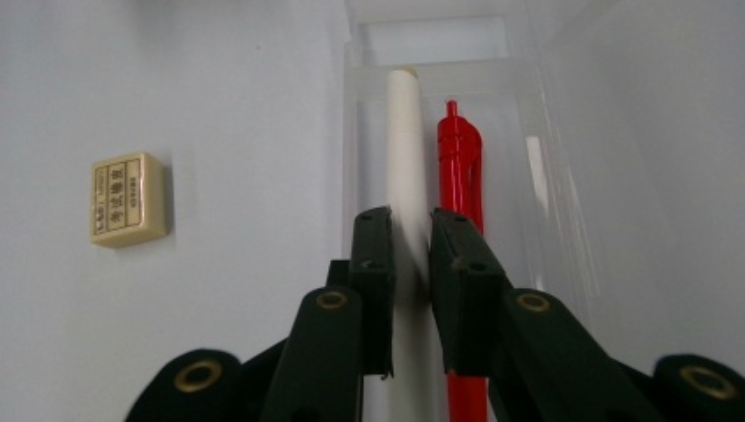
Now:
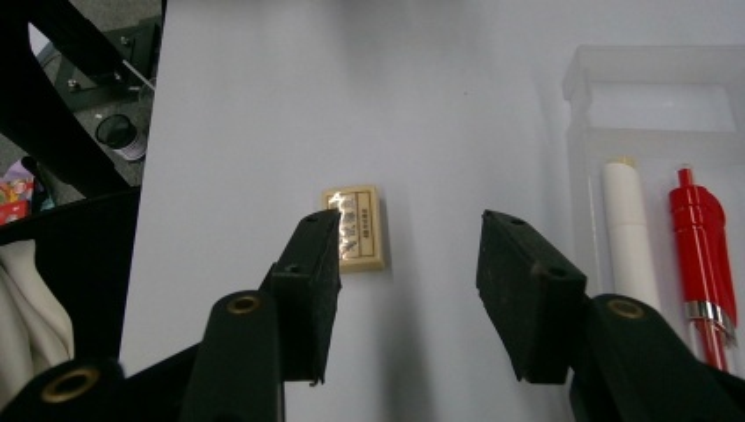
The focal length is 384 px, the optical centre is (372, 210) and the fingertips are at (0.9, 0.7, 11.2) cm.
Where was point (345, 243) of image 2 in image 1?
[111, 214]
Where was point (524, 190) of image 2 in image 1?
[309, 138]
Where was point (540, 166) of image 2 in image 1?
[326, 111]
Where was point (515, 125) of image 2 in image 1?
[304, 74]
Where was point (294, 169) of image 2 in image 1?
[77, 146]
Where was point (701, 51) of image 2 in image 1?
out of view
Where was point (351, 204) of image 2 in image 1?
[119, 175]
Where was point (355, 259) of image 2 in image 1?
[119, 230]
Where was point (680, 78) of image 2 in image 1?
[461, 12]
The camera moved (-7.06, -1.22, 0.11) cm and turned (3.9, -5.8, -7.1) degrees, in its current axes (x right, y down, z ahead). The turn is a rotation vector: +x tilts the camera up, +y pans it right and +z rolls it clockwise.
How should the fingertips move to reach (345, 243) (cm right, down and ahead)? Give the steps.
In image 1: (111, 214)
Lens distortion: small
Without the rotation = (111, 214) rotated by (-3.9, 5.8, 7.1) degrees = (164, 211)
Disparity in x = 164 - 345 = -181 px
Pixels from centre = 164 - 372 = -208 px
Depth = (focal length · move right - pixels from centre · move ahead) / disparity = (384 · (-7.06) - (-208) · 0.11) / (-181) = (-2711.04 - (-22.88)) / (-181) = -2688.16 / (-181) = 14.9 cm
Right of the camera = (x - centre x) · depth / focal length = (345 - 372) · 14.9 / 384 = -1.0 cm
Down from the camera = (y - centre y) · depth / focal length = (243 - 210) · 14.9 / 384 = 1.3 cm
From the fingertips = (right, down, depth) - fingertips = (-1.0, 1.3, 14.9) - (0.9, 0.7, 11.2) = (-1.9, 0.6, 3.7) cm
Between the fingers? no
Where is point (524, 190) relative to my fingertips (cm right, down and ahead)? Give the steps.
In image 1: (309, 138)
Lens distortion: small
Without the rotation = (309, 138) rotated by (-3.9, 5.8, 7.1) degrees = (356, 161)
Disparity in x = 356 - 524 = -168 px
Pixels from centre = 356 - 372 = -16 px
Depth = (focal length · move right - pixels from centre · move ahead) / disparity = (384 · (-7.06) - (-16) · 0.11) / (-168) = (-2711.04 - (-1.76)) / (-168) = -2709.28 / (-168) = 16.1 cm
Right of the camera = (x - centre x) · depth / focal length = (524 - 372) · 16.1 / 384 = 6.4 cm
Down from the camera = (y - centre y) · depth / focal length = (190 - 210) · 16.1 / 384 = -0.8 cm
From the fingertips = (right, down, depth) - fingertips = (6.4, -0.8, 16.1) - (0.9, 0.7, 11.2) = (5.5, -1.5, 4.9) cm
Between the fingers? no
